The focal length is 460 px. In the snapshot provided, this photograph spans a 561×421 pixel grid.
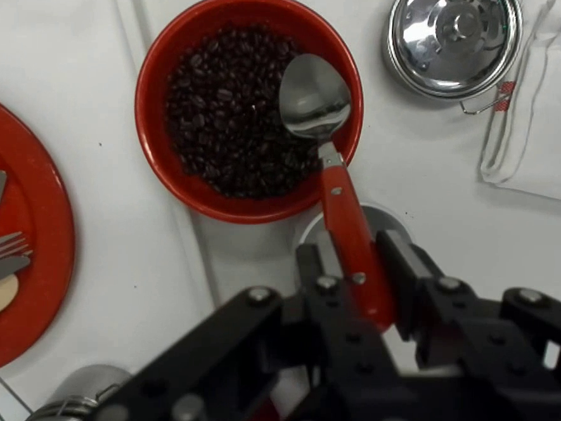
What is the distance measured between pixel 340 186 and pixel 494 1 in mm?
247

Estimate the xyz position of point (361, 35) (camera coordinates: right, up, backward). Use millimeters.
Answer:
(66, 143, -381)

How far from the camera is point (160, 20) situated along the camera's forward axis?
0.381m

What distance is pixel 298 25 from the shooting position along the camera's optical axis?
1.069ft

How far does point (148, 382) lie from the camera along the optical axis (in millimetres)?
92

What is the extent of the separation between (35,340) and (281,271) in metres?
0.216

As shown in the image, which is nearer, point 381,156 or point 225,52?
point 225,52

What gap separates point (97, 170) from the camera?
391 millimetres

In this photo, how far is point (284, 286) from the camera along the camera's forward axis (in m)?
0.410

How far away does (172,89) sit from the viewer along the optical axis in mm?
346

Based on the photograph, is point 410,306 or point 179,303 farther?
point 179,303

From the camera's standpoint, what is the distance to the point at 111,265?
0.401 meters

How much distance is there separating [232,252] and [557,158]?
0.888 feet

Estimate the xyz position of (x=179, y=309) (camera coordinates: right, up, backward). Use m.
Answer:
(-0.089, -0.087, -0.409)

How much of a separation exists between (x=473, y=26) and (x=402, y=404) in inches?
13.35

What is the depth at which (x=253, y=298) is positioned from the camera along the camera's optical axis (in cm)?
11.9

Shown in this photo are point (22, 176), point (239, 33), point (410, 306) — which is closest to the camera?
point (410, 306)

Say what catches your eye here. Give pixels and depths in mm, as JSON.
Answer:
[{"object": "red bowl", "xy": [155, 108], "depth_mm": 337}, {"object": "red plate", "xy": [44, 198], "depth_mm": 379}, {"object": "spoon", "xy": [344, 203], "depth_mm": 186}]
